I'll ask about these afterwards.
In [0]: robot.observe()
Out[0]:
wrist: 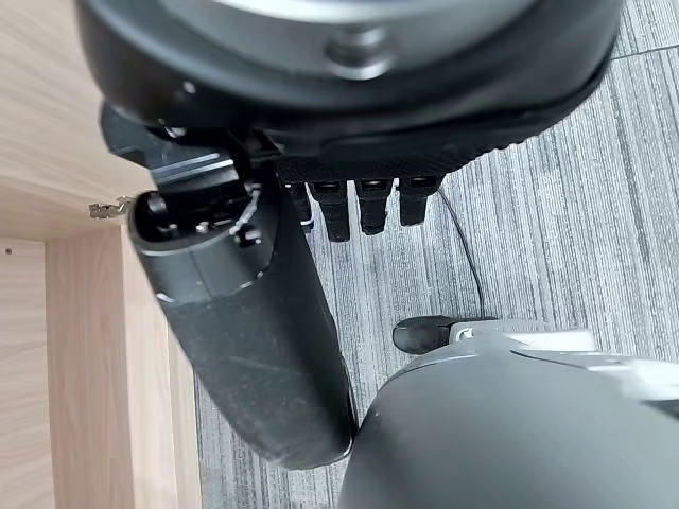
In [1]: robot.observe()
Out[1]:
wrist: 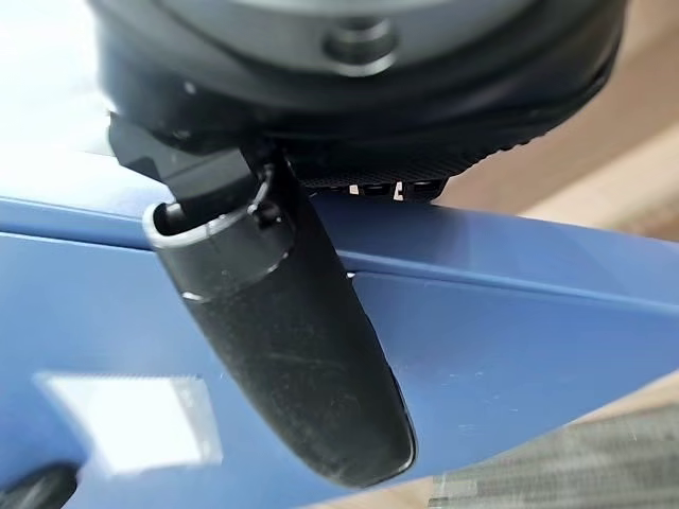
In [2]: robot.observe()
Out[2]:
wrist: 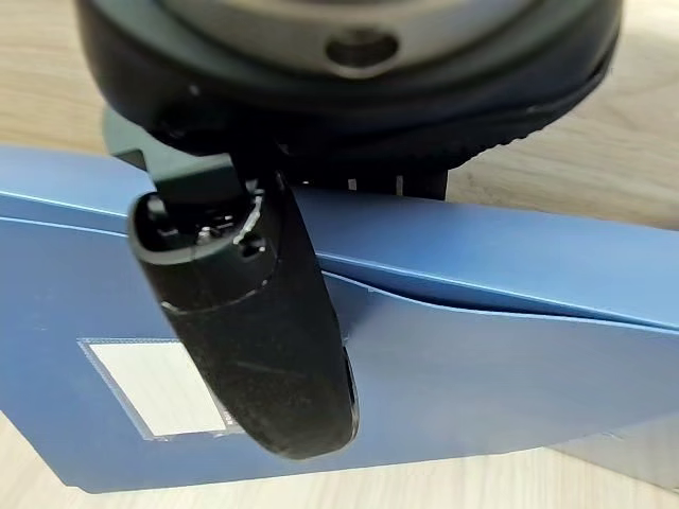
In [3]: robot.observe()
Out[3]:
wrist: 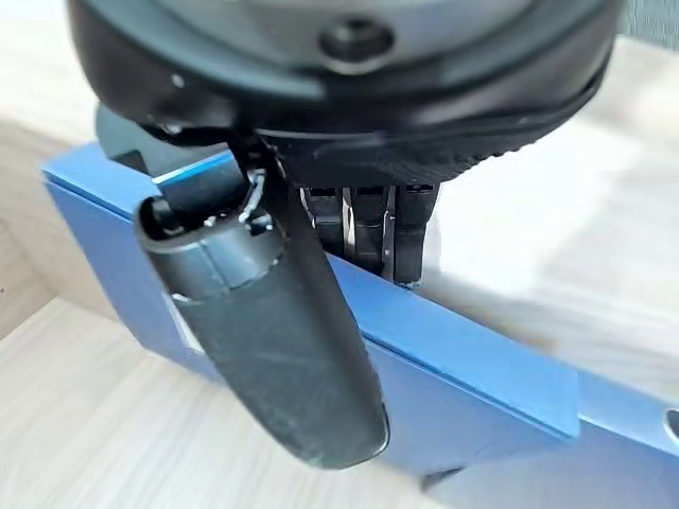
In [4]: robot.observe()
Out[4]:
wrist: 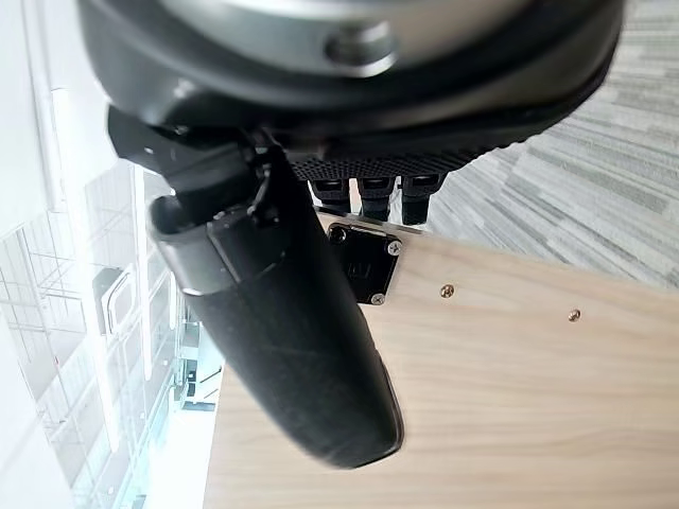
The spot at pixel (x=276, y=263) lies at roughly 0.059m from the camera.
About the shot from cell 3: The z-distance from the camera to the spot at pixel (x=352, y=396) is 0.073m.
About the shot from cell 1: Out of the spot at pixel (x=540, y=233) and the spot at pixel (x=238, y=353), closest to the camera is the spot at pixel (x=238, y=353).
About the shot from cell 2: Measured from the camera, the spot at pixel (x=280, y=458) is 0.186m away.
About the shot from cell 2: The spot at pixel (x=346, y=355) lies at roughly 0.092m from the camera.
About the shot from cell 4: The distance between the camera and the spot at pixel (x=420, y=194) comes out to 0.138m.
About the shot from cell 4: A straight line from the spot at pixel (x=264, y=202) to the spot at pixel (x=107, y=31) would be 0.031m long.
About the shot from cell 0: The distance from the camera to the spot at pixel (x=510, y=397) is 0.100m.
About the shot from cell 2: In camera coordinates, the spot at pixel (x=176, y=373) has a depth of 0.124m.
